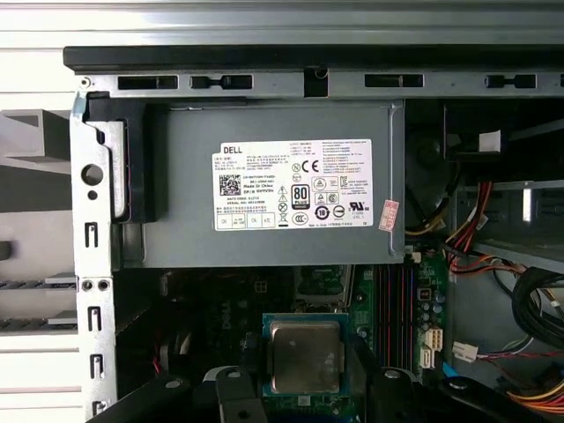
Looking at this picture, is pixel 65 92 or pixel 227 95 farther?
pixel 65 92

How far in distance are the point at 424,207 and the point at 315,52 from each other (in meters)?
0.217

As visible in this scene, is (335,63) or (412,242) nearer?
(335,63)

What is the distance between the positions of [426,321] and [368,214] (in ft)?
0.635

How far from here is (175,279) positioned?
0.947 feet

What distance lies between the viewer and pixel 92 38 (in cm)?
31.8

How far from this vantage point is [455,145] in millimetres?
176

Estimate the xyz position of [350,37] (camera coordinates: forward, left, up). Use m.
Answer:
(0.322, -0.063, 0.167)

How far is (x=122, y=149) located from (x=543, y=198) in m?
0.355

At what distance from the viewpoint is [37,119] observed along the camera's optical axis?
0.287m

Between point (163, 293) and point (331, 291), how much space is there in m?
0.144

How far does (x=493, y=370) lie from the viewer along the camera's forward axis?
335 mm

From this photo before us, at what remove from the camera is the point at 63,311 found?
12.56 inches

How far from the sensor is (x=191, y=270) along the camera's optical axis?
0.297 meters

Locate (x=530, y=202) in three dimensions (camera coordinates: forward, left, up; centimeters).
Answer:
(32.0, -23.1, 1.3)

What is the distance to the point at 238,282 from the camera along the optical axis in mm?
311

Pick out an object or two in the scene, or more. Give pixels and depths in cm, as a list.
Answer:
- grey power supply box (265, 176): 16.9 cm
- cpu (305, 354): 15.1 cm
